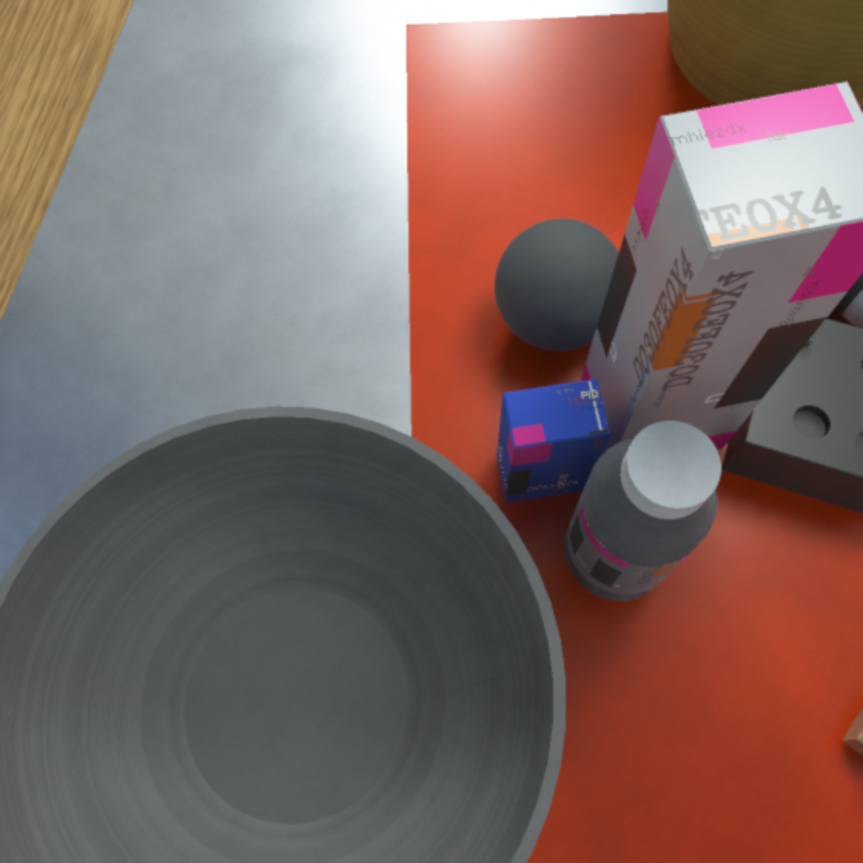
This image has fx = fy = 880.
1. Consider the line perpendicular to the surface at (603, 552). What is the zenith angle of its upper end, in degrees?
Approximately 90°.
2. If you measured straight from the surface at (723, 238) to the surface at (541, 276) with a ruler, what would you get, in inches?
Approximately 5.9 inches.
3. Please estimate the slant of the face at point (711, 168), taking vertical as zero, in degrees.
Approximately 90°.
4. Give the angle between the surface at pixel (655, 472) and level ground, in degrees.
Approximately 0°.
